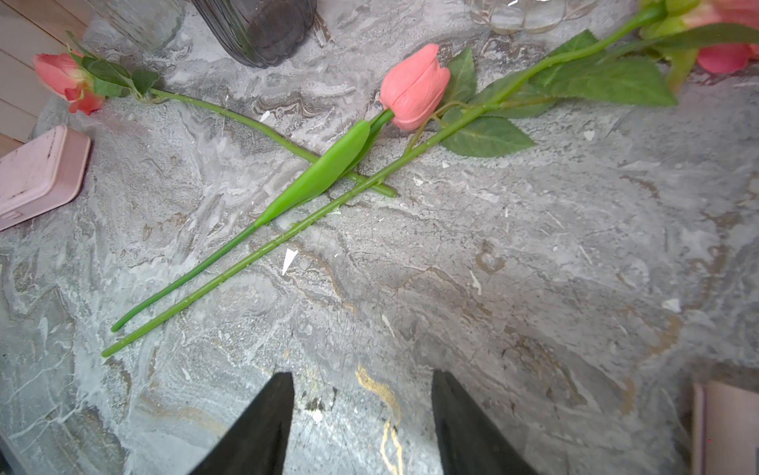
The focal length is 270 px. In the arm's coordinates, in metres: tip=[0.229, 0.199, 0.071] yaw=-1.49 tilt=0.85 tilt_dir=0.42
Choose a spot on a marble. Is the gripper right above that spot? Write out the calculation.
Marble: pixel (554, 271)
Where the gripper would land: (405, 365)
Error right in the image ≈ 0.081 m
Error up in the image ≈ 0.047 m
Image right, in the arm's axes = (cos(yaw), sin(yaw)) = (cos(-1.49), sin(-1.49)) = (0.081, -0.997)
Image up, in the arm's axes = (-sin(yaw), cos(yaw)) = (0.997, 0.081)
Move = error right × image right + error up × image up = 0.081 × (0.081, -0.997) + 0.047 × (0.997, 0.081) = (0.053, -0.077) m
Goal = tip + move = (0.229, 0.199) + (0.053, -0.077) = (0.282, 0.122) m
Length of the move = √(0.053² + (-0.077)²) = 0.093 m
Lined up (within 0.02 m)? 0.093 ≥ 0.02, so no
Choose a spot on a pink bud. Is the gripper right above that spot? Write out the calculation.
Pink bud: pixel (415, 83)
Where the gripper would land: (405, 365)
Error right in the image ≈ 0.019 m
Error up in the image ≈ 0.149 m
Image right, in the arm's axes = (cos(yaw), sin(yaw)) = (cos(-1.49), sin(-1.49)) = (0.081, -0.997)
Image up, in the arm's axes = (-sin(yaw), cos(yaw)) = (0.997, 0.081)
Move = error right × image right + error up × image up = 0.019 × (0.081, -0.997) + 0.149 × (0.997, 0.081) = (0.150, -0.007) m
Goal = tip + move = (0.229, 0.199) + (0.150, -0.007) = (0.379, 0.192) m
Length of the move = √(0.150² + (-0.007)²) = 0.150 m
Lined up (within 0.02 m)? 0.150 ≥ 0.02, so no
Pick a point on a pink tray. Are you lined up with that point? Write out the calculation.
Pink tray: pixel (59, 172)
Where the gripper would land: (405, 365)
Error right in the image ≈ -0.394 m
Error up in the image ≈ 0.175 m
Image right, in the arm's axes = (cos(yaw), sin(yaw)) = (cos(-1.49), sin(-1.49)) = (0.081, -0.997)
Image up, in the arm's axes = (-sin(yaw), cos(yaw)) = (0.997, 0.081)
Move = error right × image right + error up × image up = -0.394 × (0.081, -0.997) + 0.175 × (0.997, 0.081) = (0.143, 0.407) m
Goal = tip + move = (0.229, 0.199) + (0.143, 0.407) = (0.372, 0.606) m
Length of the move = √(0.143² + 0.407²) = 0.431 m
Lined up (within 0.02 m)? 0.431 ≥ 0.02, so no
